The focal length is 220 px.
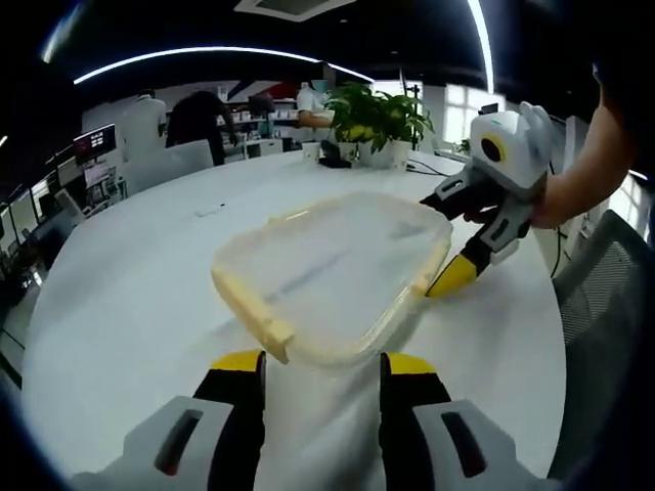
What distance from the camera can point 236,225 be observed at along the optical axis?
31.8cm

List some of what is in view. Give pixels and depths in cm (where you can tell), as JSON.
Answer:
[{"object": "white table", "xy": [123, 308]}, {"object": "mesh chair", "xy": [614, 297]}, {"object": "potted plant", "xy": [379, 118], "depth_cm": 60.0}, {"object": "clear plastic food container", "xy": [333, 272]}]

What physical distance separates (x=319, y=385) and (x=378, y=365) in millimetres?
43

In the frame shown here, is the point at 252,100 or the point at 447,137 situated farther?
the point at 447,137

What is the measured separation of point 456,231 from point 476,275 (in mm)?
200

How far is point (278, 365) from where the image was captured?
0.134 meters

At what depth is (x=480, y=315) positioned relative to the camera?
6.46 inches

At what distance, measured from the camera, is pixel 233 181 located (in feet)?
1.850

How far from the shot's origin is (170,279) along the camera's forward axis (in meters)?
0.206

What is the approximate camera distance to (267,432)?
0.305 ft

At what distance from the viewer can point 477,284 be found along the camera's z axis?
0.202m

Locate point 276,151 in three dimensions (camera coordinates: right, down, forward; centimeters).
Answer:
(-76.1, -166.5, 321.2)

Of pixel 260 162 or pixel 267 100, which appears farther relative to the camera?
pixel 267 100

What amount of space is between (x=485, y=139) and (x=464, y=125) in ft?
20.550

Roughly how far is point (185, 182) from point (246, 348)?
73.1 cm

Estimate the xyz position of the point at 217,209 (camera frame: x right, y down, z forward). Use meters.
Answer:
(-0.207, -0.087, 0.382)

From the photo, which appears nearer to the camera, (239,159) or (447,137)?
(239,159)

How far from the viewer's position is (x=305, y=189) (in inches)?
18.41
